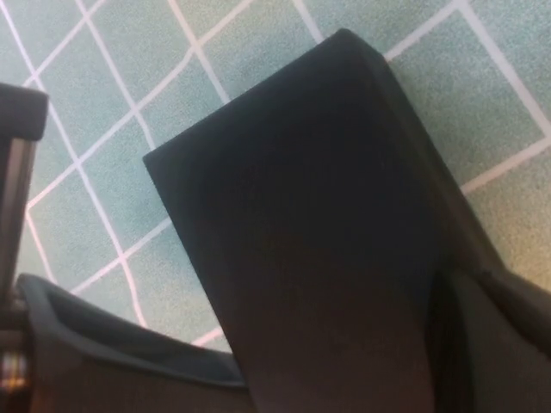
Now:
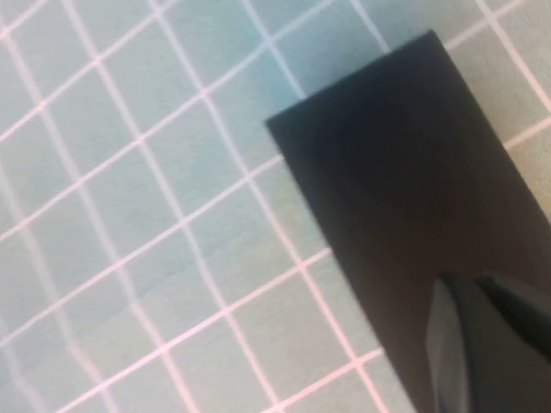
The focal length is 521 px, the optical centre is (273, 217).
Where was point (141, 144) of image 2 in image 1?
[79, 168]
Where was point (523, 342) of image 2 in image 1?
on the gripper
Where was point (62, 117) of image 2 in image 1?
hidden
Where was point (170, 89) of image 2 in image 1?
[102, 105]
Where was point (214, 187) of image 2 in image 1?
[147, 218]
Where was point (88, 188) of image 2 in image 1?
[34, 215]
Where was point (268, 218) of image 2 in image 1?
hidden
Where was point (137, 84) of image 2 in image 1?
[71, 101]
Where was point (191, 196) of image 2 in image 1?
[125, 227]
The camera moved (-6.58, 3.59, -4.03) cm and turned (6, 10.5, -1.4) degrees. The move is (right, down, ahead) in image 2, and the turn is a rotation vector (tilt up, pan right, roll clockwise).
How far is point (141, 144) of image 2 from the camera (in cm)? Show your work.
Match in image 1: (79, 168)
Lens distortion: small
With the camera's turn undone = (79, 168) rotated by (-6, -10.5, 1.4) degrees = (-37, 215)
Disparity in x = -37 - 141 = -178 px
Pixels from centre = -37 - 273 = -310 px
Depth = (focal length × move right - pixels from centre × move ahead) / disparity = (521 × (-6.58) - (-310) × (-4.03)) / (-178) = (-3428.18 - 1249.3) / (-178) = -4677.48 / (-178) = 26.3 cm
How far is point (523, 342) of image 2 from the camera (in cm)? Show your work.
Match in image 1: it moves with the camera, so can't triangulate
Estimated depth ≈ 8.6 cm
